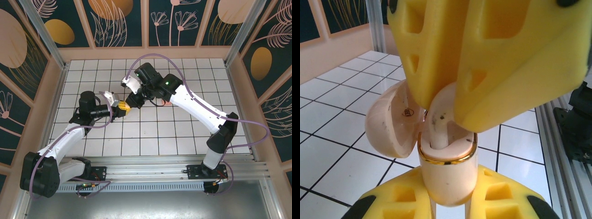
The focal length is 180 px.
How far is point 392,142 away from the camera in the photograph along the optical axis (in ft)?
0.22

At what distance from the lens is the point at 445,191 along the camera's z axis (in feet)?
0.20

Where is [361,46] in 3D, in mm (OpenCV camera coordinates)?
(-354, -271, 761)

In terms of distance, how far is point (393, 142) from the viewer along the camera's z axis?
6.7 cm

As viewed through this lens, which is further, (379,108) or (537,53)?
(379,108)

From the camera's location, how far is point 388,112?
0.07m

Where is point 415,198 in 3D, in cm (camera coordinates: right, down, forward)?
(-1.0, 3.1, 6.3)

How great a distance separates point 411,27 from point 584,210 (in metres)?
0.41

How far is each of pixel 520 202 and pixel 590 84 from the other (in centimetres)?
46.2

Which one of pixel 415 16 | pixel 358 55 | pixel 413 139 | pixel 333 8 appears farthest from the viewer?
pixel 358 55

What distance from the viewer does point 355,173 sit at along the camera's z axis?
1.083ft

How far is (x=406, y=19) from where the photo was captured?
0.200 feet

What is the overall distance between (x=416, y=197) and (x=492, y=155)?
1.157 feet

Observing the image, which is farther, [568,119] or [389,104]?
[568,119]

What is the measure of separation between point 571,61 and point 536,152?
42.7cm

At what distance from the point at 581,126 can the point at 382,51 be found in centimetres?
82.0

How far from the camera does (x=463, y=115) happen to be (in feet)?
0.16

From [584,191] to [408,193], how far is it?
40.8 cm

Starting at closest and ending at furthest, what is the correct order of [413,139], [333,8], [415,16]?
[415,16], [413,139], [333,8]

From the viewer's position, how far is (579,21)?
31 mm

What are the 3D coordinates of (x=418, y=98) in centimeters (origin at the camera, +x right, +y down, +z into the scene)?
(-0.9, -0.4, 6.0)

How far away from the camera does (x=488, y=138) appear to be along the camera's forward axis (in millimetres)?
431

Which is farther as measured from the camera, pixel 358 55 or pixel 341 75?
pixel 358 55
